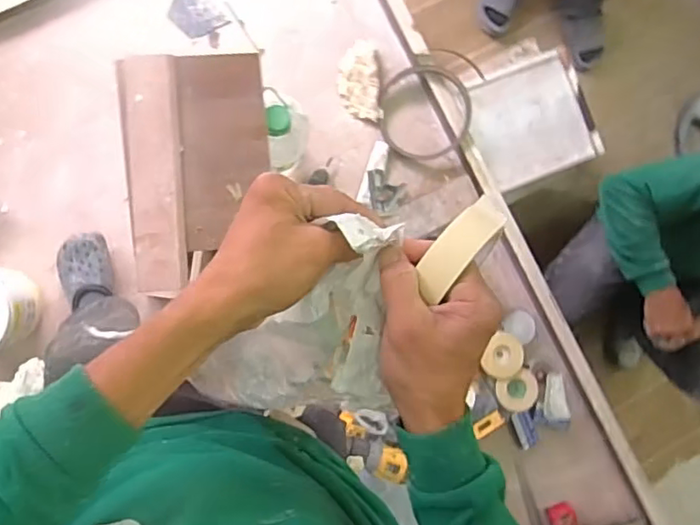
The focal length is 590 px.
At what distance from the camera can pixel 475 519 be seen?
1.198 feet

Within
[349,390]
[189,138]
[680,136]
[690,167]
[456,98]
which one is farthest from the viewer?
[680,136]

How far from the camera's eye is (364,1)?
139.9 centimetres

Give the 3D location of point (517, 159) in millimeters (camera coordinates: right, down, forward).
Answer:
(427, -265, 1524)

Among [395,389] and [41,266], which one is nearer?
[395,389]

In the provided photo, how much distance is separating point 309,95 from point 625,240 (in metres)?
0.780

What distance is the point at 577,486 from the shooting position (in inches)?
59.90

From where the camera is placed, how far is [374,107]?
139.6cm

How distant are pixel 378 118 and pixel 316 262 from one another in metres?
1.102

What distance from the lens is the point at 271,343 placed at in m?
0.482

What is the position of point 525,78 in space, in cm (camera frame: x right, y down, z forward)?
(44.1, -46.6, 150.2)

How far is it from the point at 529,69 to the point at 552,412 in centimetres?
86.4

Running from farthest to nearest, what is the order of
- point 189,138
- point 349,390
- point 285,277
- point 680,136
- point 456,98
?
point 680,136 → point 456,98 → point 189,138 → point 349,390 → point 285,277

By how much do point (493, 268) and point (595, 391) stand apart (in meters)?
0.411

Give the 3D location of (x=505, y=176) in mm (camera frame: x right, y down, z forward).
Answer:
(398, -223, 1528)

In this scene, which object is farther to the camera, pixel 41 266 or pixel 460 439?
pixel 41 266

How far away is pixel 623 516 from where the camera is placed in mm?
1527

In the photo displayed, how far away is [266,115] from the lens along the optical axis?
3.469 ft

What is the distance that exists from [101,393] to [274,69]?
1.201m

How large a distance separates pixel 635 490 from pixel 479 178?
891mm

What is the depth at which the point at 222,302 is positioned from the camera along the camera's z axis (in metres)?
0.329

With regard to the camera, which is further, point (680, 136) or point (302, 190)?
point (680, 136)

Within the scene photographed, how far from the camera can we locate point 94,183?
4.298ft
